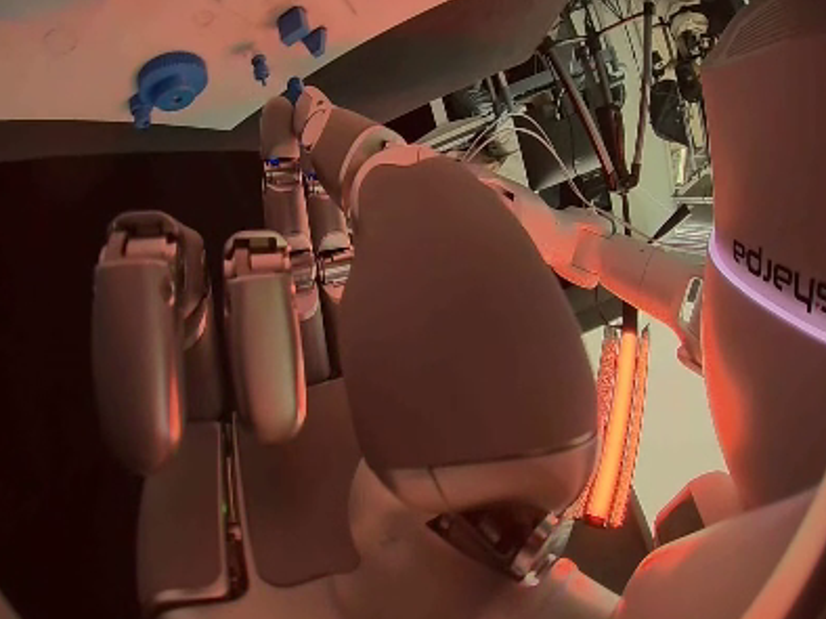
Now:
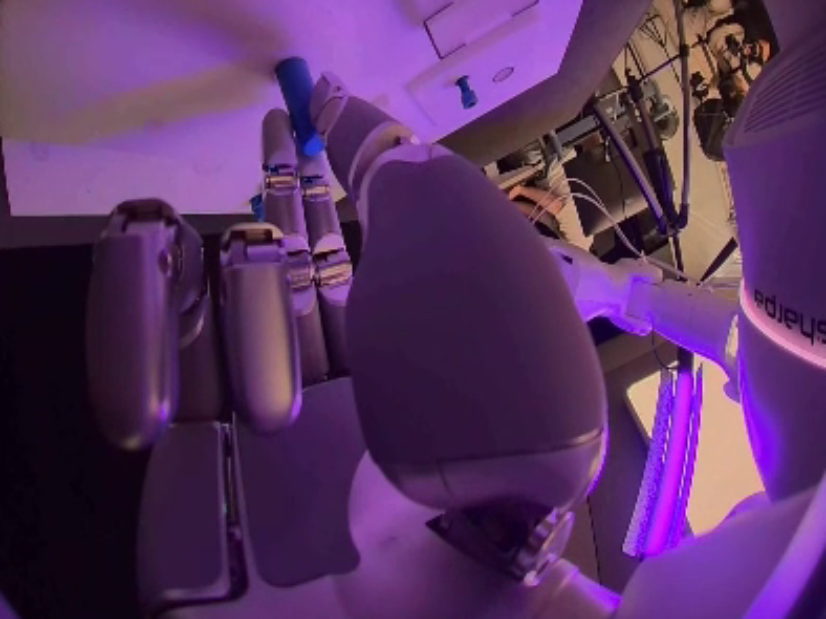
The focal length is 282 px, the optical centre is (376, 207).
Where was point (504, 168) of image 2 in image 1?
[452, 114]
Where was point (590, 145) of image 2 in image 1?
[540, 102]
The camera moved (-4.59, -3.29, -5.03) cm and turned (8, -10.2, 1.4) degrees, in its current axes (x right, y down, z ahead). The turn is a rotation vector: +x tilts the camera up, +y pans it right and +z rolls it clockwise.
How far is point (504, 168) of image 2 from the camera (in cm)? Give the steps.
Same point in image 1: (452, 114)
Lens distortion: too large to triangulate
Depth by eye ≈ 158.5 cm
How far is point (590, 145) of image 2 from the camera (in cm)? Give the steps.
Same point in image 1: (540, 102)
Lens distortion: too large to triangulate
Depth by eye ≈ 127.6 cm
